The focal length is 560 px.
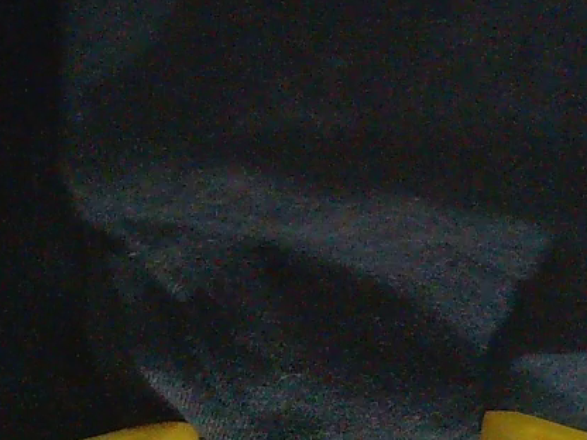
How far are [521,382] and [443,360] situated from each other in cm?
1.6

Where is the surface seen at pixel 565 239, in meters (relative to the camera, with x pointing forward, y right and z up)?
(0.088, 0.044, -0.003)

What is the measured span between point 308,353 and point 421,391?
0.067 ft

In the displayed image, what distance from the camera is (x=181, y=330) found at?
83 mm

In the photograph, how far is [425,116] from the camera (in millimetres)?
76

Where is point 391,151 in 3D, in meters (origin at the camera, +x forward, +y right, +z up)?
(0.078, 0.014, 0.010)

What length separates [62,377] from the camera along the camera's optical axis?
0.303ft

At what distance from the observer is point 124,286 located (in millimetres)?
86

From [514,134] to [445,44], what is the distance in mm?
18

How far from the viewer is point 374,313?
0.083 metres

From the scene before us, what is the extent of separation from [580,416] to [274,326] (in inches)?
2.45

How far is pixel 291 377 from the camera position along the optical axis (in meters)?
0.085

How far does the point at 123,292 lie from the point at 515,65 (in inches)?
2.62

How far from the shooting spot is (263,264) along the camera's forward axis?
0.267 feet

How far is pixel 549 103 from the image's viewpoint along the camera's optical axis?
0.079 meters

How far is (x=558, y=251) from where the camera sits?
0.287 ft

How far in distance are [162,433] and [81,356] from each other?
0.020 meters

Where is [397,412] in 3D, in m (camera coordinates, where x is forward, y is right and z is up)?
(0.089, 0.017, -0.032)
